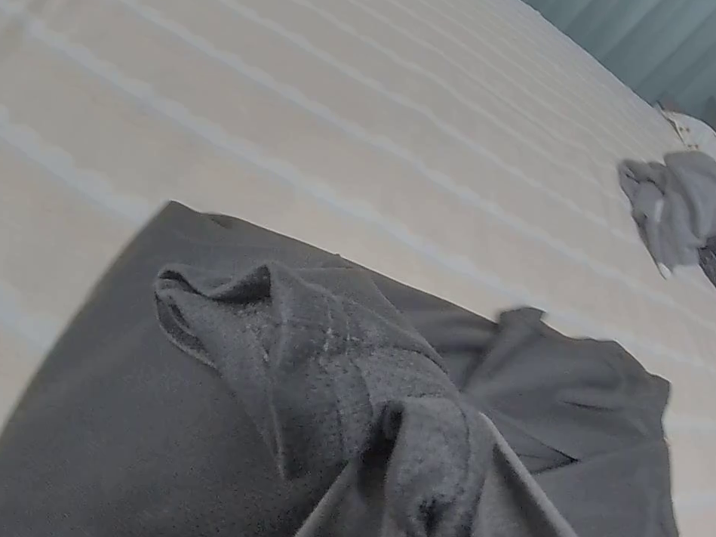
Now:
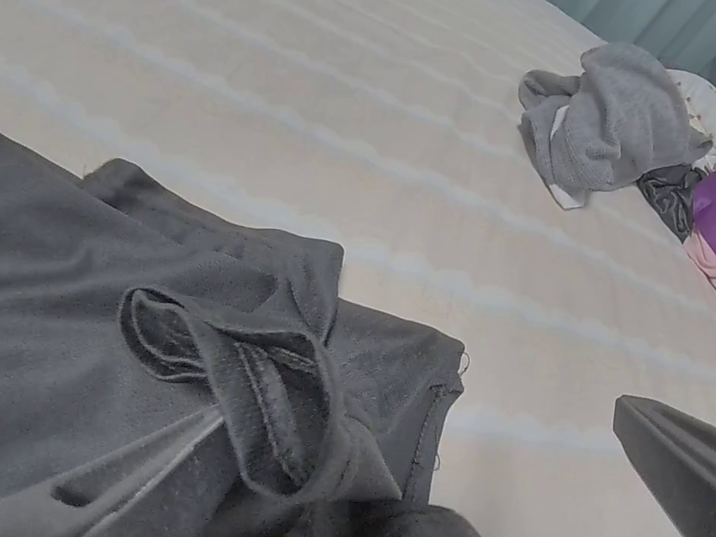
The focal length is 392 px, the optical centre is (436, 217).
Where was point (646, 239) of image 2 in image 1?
[703, 292]
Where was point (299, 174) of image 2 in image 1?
[572, 285]
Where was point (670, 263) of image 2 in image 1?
[715, 308]
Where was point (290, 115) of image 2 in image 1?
[548, 236]
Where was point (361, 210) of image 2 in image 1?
[602, 305]
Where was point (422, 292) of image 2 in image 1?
[638, 353]
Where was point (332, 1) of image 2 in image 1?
[502, 102]
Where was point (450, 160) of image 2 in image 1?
[617, 255]
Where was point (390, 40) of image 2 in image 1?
[549, 143]
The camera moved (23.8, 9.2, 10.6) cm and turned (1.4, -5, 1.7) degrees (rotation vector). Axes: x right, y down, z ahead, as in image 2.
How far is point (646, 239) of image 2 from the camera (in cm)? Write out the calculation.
Same point in image 1: (703, 292)
Lens distortion: too large to triangulate
Estimated depth ≈ 38.6 cm
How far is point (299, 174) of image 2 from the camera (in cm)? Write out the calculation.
Same point in image 1: (572, 285)
Lens distortion: small
Without the rotation = (572, 285) rotated by (-1.4, 5, -1.7) degrees = (615, 293)
Shift in x = 615 − 299 = 316 px
Pixels from centre = 615 − 436 = 179 px
Depth = (focal length × move right − pixels from centre × move ahead) ÷ shift = (392 × 23.8 − 179 × 10.6) ÷ 316 = (9329.6 − 1897.4) ÷ 316 = 7432.2 ÷ 316 = 23.5 cm
